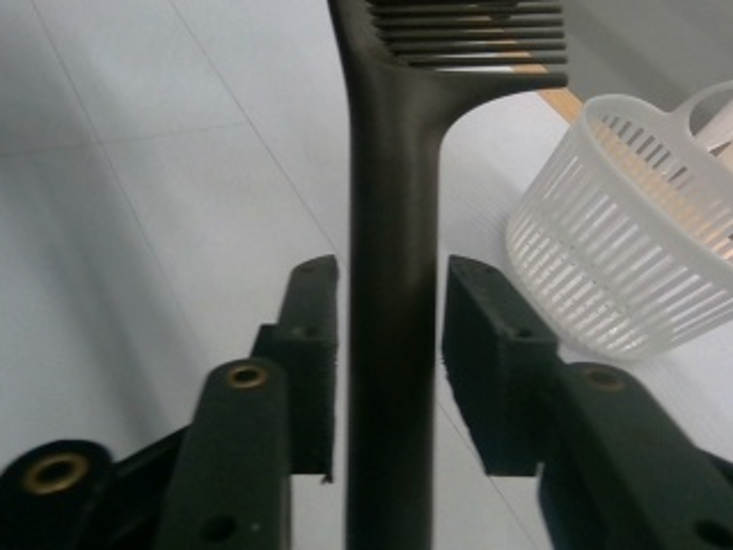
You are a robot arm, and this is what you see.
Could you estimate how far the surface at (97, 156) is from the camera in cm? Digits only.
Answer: 26.2
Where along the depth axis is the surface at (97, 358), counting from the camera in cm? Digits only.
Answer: 20.3
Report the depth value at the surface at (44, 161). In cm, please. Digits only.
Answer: 24.9
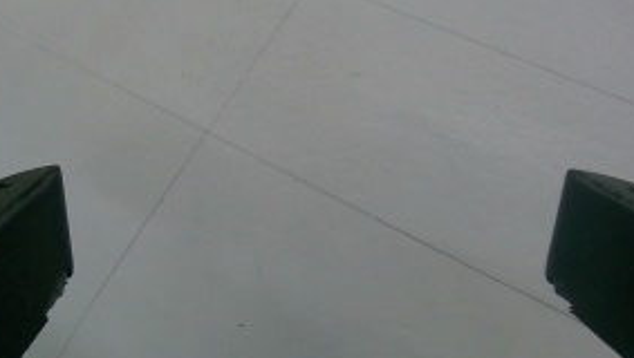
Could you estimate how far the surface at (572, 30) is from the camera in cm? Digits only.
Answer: 22.3
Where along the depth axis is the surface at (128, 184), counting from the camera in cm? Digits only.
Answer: 18.9
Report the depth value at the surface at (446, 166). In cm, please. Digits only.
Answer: 19.8
